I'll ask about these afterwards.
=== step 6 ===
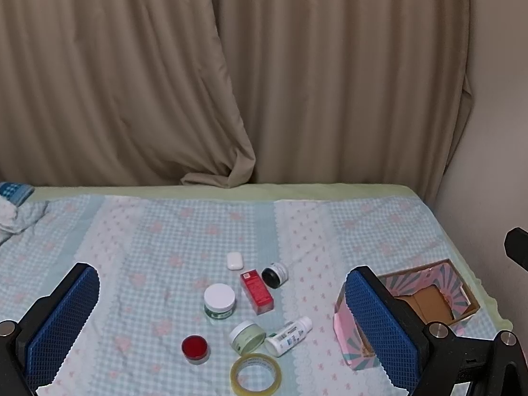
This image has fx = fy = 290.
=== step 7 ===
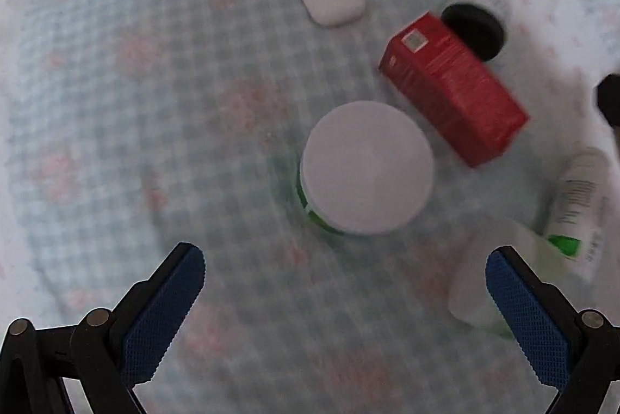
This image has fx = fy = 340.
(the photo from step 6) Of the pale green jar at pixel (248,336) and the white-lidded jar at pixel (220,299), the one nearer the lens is the pale green jar.
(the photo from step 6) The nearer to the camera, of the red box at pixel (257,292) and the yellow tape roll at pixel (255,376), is the yellow tape roll.
